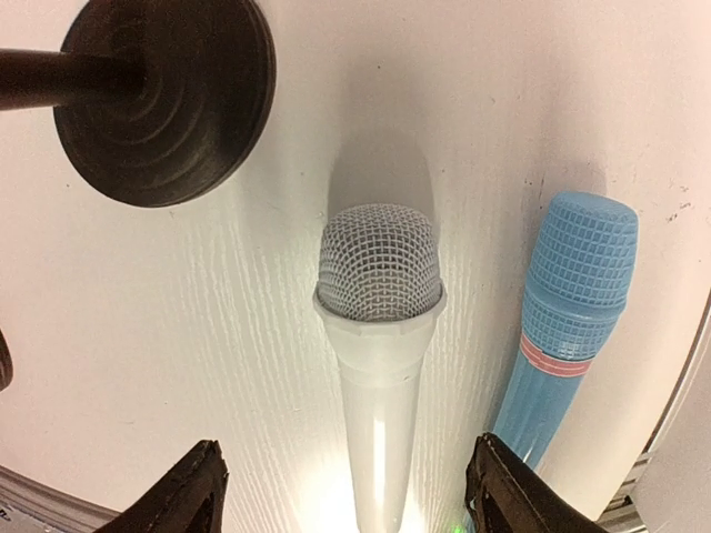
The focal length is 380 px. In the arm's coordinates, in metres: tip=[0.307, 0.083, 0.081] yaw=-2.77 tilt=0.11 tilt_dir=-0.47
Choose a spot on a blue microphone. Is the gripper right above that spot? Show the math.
Blue microphone: pixel (571, 300)
Going straight down, the gripper lands at: (353, 362)
Gap right in the image ≈ 0.081 m
Gap up in the image ≈ 0.024 m
Image right, in the arm's axes = (cos(yaw), sin(yaw)) = (cos(-2.77), sin(-2.77)) = (-0.932, -0.363)
Image up, in the arm's axes = (-sin(yaw), cos(yaw)) = (0.363, -0.932)
Move = gap right × image right + gap up × image up = 0.081 × (-0.932, -0.363) + 0.024 × (0.363, -0.932) = (-0.067, -0.052) m
Goal = tip + move = (0.307, 0.083) + (-0.067, -0.052) = (0.240, 0.031) m
Distance to move = √((-0.067)² + (-0.052)²) = 0.085 m
Lined up (within 0.02 m)? 0.085 ≥ 0.02, so no
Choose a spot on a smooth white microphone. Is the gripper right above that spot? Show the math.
Smooth white microphone: pixel (377, 332)
Going straight down, the gripper lands at: (353, 362)
Gap right in the image ≈ 0.008 m
Gap up in the image ≈ 0.017 m
Image right, in the arm's axes = (cos(yaw), sin(yaw)) = (cos(-2.77), sin(-2.77)) = (-0.932, -0.363)
Image up, in the arm's axes = (-sin(yaw), cos(yaw)) = (0.363, -0.932)
Move = gap right × image right + gap up × image up = 0.008 × (-0.932, -0.363) + 0.017 × (0.363, -0.932) = (-0.001, -0.019) m
Goal = tip + move = (0.307, 0.083) + (-0.001, -0.019) = (0.306, 0.064) m
Distance to move = √((-0.001)² + (-0.019)²) = 0.019 m
Lined up (within 0.02 m)? 0.019 < 0.02, so yes
